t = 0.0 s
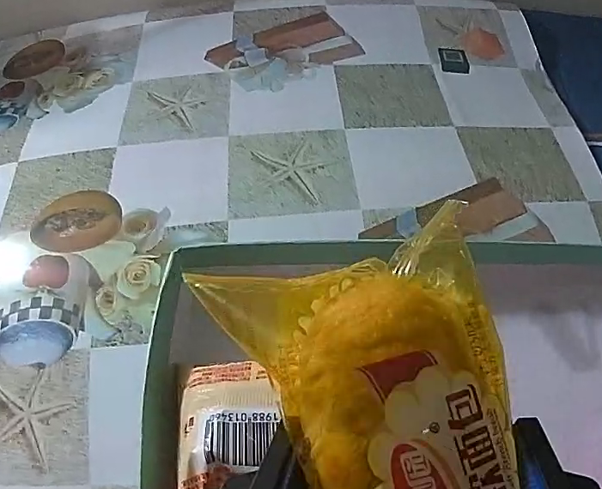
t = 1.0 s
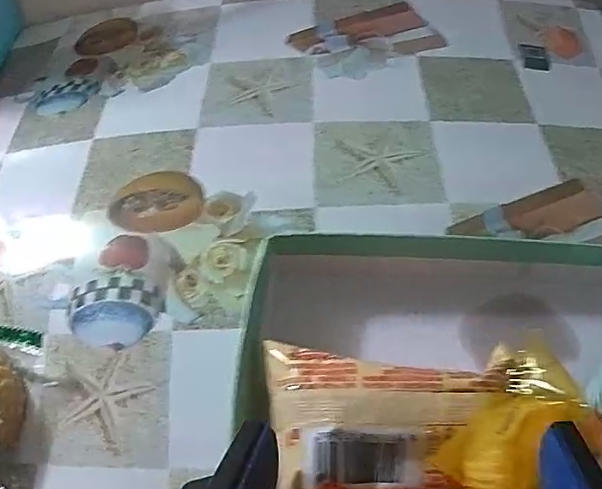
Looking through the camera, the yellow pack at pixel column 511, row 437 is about 6 inches away.
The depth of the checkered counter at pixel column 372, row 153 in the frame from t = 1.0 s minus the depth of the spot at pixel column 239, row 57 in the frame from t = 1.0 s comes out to -2 inches.
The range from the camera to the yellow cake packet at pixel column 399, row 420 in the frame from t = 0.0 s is 4 inches.
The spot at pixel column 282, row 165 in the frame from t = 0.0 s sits 11 inches from the camera.
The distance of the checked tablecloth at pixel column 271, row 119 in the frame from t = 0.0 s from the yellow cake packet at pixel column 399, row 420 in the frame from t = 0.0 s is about 10 inches.
